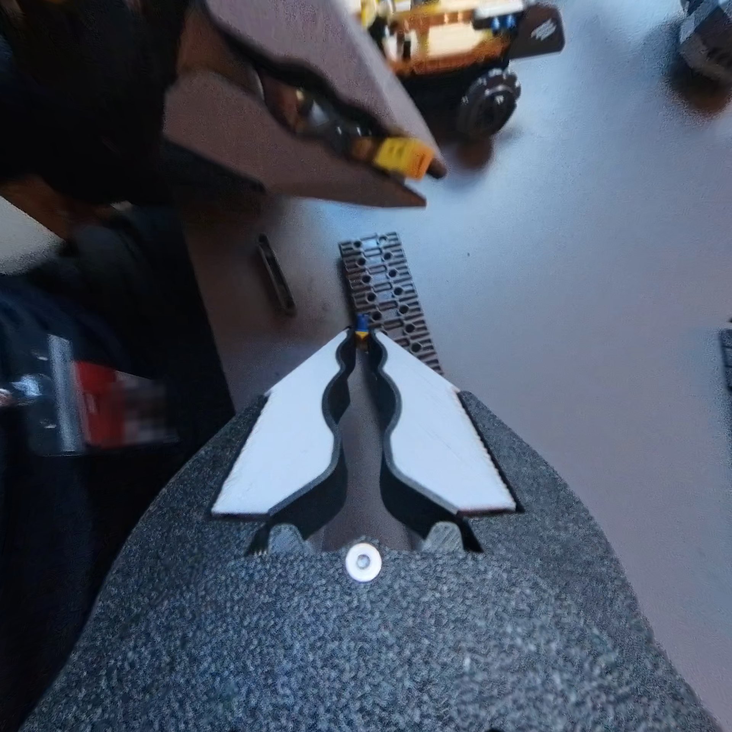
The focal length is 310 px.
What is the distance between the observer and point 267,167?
11.8 cm

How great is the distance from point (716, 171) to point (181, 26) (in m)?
0.335

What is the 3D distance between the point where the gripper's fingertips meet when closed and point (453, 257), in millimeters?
94

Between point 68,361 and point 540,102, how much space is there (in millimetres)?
377

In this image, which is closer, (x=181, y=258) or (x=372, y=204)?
(x=372, y=204)

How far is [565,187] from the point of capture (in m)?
0.216

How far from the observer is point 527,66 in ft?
0.818

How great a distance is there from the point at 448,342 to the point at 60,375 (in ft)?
0.739

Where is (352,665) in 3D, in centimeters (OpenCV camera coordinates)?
(-0.2, 4.0, 4.1)

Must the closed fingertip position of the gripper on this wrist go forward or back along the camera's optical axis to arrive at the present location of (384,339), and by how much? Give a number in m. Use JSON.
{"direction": "back", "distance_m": 0.026}

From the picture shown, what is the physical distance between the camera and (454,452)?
3.02 inches

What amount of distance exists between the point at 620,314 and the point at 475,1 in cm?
20.8

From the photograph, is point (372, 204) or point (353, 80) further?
point (372, 204)

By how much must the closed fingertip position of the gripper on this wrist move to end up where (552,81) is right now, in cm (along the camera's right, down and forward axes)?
(14.9, -21.4, 9.3)

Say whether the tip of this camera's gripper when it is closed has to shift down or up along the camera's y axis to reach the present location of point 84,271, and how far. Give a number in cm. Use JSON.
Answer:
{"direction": "up", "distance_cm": 6.9}

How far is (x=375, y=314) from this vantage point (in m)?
0.185

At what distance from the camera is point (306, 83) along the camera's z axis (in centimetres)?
11.3

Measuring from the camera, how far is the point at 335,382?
101 millimetres

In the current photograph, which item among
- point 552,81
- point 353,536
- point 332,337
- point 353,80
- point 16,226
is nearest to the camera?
point 353,80

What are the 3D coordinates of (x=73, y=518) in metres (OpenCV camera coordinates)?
(-0.158, 0.083, 0.167)

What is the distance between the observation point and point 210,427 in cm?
25.8

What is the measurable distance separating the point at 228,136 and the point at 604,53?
33.3cm

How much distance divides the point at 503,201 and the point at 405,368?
0.175 metres

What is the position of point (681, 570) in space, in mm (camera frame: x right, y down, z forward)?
(155, 101, 151)

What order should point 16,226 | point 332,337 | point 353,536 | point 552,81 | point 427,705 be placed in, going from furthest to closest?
point 16,226
point 552,81
point 332,337
point 353,536
point 427,705

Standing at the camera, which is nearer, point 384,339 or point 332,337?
point 384,339

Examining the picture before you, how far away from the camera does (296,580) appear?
49mm
